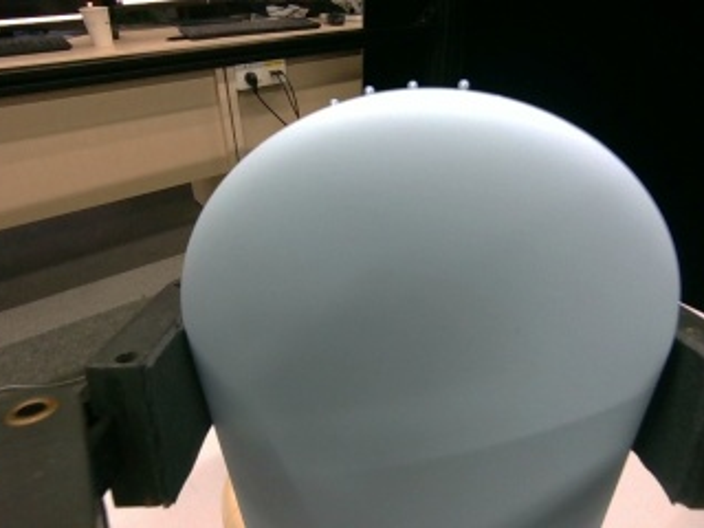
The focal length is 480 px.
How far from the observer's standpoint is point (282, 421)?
73 mm

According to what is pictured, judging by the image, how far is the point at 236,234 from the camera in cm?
6.9

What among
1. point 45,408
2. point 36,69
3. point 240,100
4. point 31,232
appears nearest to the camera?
point 45,408

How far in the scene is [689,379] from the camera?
0.235 ft

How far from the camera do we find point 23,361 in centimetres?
135.2

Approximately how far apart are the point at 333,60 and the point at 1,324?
1.399 metres

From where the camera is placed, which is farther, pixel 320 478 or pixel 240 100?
pixel 240 100

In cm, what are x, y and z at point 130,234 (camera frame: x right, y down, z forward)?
(-90.4, -12.2, 197.1)

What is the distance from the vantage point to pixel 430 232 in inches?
2.50

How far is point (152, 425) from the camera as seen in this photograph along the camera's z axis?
0.070 m

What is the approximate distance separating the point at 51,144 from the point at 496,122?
5.117 ft

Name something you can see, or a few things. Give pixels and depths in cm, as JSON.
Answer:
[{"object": "hairbrush", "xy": [425, 306], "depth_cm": 6.5}]

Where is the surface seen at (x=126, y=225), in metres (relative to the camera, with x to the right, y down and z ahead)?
(-0.950, -0.163, 2.031)

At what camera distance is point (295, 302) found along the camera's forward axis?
0.221 ft

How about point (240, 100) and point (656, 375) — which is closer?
point (656, 375)

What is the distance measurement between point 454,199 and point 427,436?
0.112 ft

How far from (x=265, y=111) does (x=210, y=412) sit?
169.1 centimetres

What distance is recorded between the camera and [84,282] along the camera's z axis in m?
1.681
